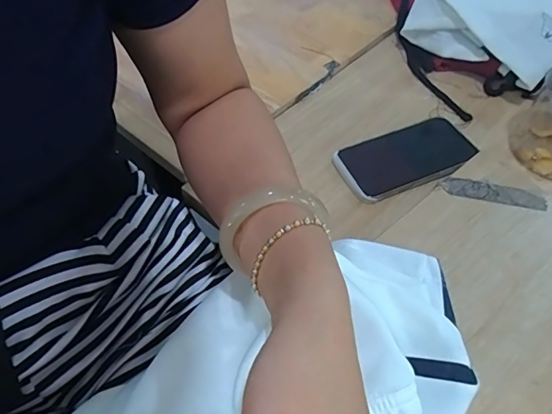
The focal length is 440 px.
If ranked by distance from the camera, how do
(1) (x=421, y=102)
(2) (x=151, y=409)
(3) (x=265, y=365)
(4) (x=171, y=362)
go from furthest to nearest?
(1) (x=421, y=102) > (4) (x=171, y=362) > (2) (x=151, y=409) > (3) (x=265, y=365)

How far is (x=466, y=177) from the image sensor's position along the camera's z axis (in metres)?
0.453

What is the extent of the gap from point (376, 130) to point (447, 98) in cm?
12.0

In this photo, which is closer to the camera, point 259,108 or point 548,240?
point 259,108

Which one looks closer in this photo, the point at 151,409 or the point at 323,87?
the point at 151,409

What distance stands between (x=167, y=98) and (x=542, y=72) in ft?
1.514

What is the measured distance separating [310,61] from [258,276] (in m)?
0.445

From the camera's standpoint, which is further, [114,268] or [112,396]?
[114,268]

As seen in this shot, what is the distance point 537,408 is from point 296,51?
1.668ft

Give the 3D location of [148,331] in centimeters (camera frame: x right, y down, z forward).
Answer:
(-11.1, 10.9, 38.5)

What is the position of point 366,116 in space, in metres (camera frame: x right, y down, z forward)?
(0.116, -0.117, 0.570)

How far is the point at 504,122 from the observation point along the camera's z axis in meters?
0.571

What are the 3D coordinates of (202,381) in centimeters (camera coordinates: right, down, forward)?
(-4.4, 10.5, 26.7)

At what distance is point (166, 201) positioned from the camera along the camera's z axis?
16.56 inches

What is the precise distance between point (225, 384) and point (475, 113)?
48.2cm

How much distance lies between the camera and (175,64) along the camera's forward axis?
0.306 metres

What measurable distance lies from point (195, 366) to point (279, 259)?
0.322 feet

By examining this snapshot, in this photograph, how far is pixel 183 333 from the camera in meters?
0.296

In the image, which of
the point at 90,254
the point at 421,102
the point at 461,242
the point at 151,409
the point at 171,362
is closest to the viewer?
the point at 151,409

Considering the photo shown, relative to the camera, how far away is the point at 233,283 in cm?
33.8

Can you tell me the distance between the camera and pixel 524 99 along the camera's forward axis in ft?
1.970

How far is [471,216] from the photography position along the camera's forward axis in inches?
16.54

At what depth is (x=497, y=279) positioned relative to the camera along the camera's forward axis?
37.9 centimetres
